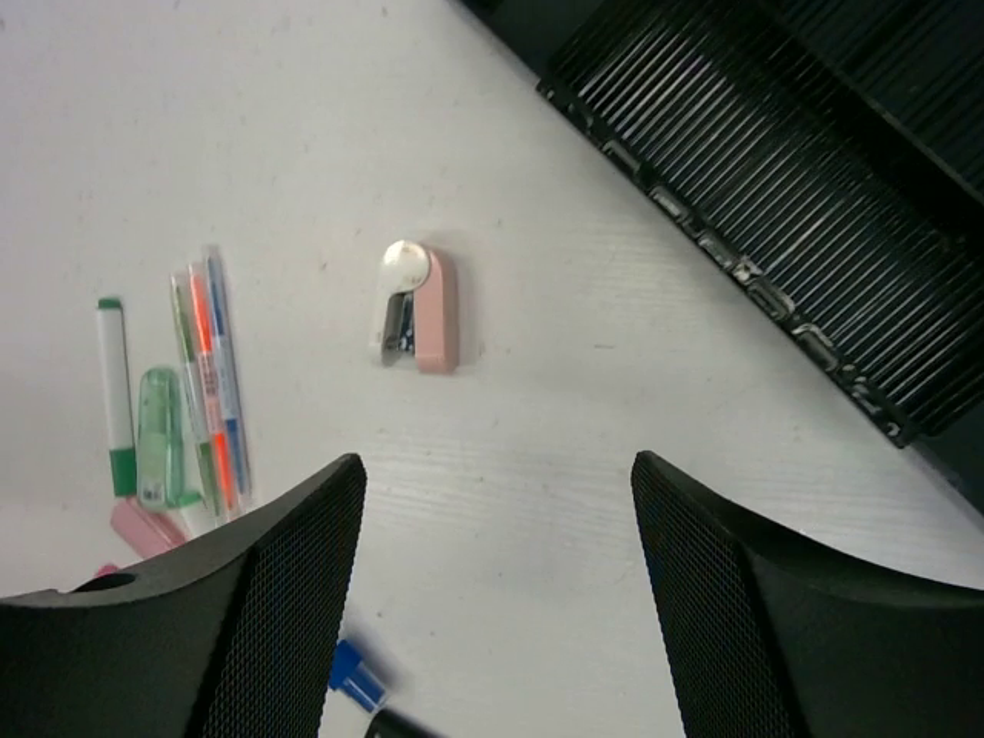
Would a line sliding down from the top of the photo reach the pink eraser seen at column 151, row 534 before the white marker seen at column 111, row 311? No
If you had to point to where the pink eraser seen at column 151, row 534 is, would you point left or right of centre? Left
Using the usual image convention with the origin at the top-left corner, which has a smaller row index: the white marker seen at column 111, row 311 or the pink eraser seen at column 151, row 534? The white marker
